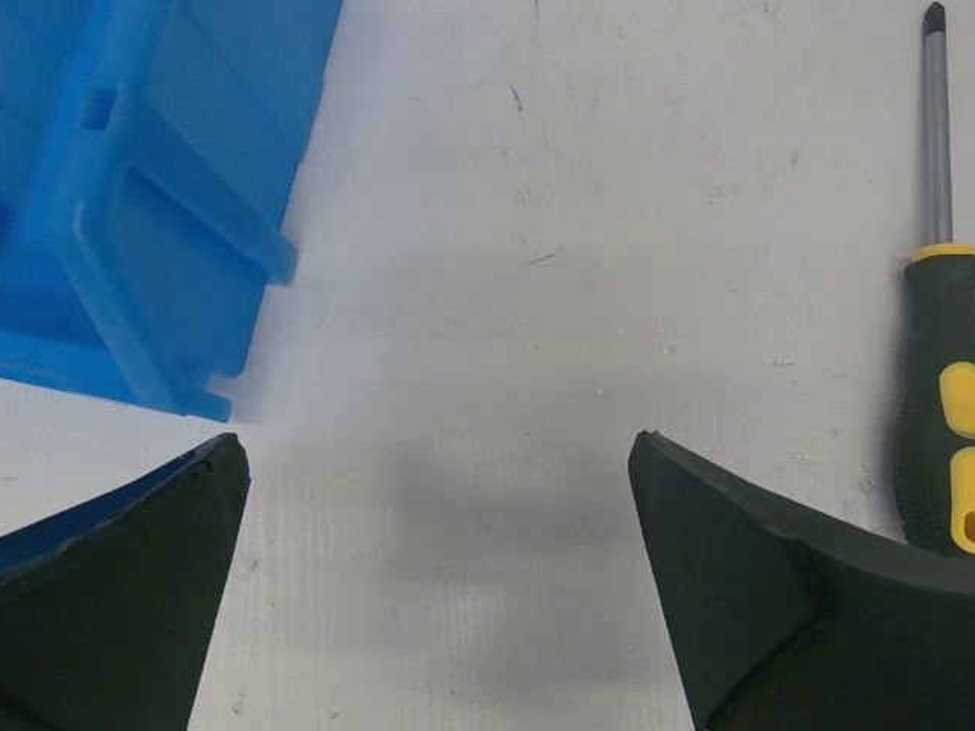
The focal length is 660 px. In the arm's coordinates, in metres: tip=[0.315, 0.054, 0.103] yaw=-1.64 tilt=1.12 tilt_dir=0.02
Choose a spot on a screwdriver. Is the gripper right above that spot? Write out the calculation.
Screwdriver: pixel (957, 443)
Where the gripper would land: (488, 477)
Offset right in the picture ~ 0.136 m
Offset up in the picture ~ 0.005 m
Picture right, in the arm's axes = (cos(yaw), sin(yaw)) = (cos(-1.64), sin(-1.64)) = (-0.069, -0.998)
Picture up, in the arm's axes = (-sin(yaw), cos(yaw)) = (0.998, -0.069)
Move = offset right * picture right + offset up * picture up = 0.136 * (-0.069, -0.998) + 0.005 * (0.998, -0.069) = (-0.004, -0.136) m
New position = tip + move = (0.315, 0.054) + (-0.004, -0.136) = (0.311, -0.082) m
Distance to move = sqrt((-0.004)**2 + (-0.136)**2) = 0.136 m
Lined up (within 0.02 m)? 0.136 >= 0.02, so no
